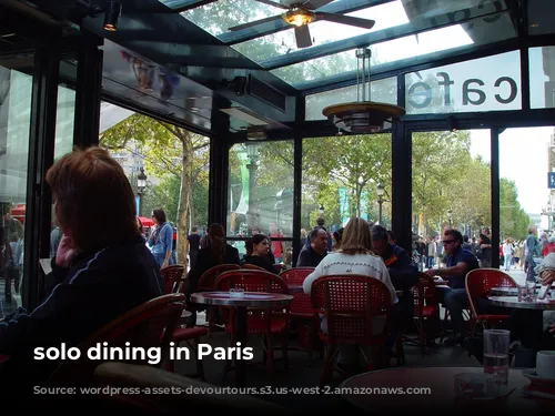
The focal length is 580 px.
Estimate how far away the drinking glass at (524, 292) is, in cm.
436.3
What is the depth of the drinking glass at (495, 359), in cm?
160.8
